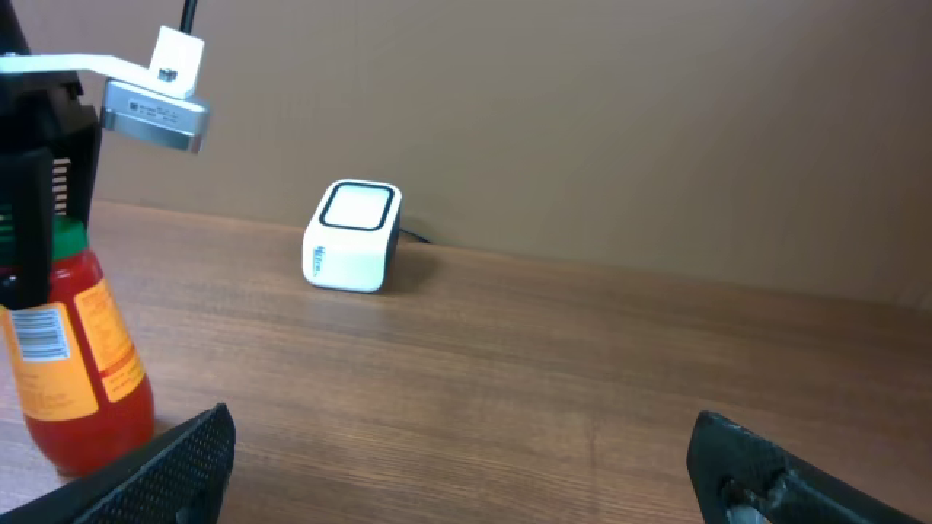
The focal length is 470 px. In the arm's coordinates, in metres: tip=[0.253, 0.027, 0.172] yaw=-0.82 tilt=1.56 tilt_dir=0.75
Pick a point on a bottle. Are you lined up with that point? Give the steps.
Bottle: pixel (79, 373)
Spot straight below the gripper: below the image
Error right in the image: about -0.201 m
Error up in the image: about 0.133 m
Image right, in the arm's axes = (cos(yaw), sin(yaw)) = (cos(-0.82), sin(-0.82)) = (0.682, -0.731)
Image up, in the arm's axes = (-sin(yaw), cos(yaw)) = (0.731, 0.682)
Move = error right * image right + error up * image up = -0.201 * (0.682, -0.731) + 0.133 * (0.731, 0.682) = (-0.040, 0.238) m
New position = tip + move = (0.253, 0.027) + (-0.040, 0.238) = (0.213, 0.265) m
Distance to move = sqrt((-0.040)^2 + 0.238^2) = 0.241 m
Lined up (within 0.02 m)? 0.241 >= 0.02, so no
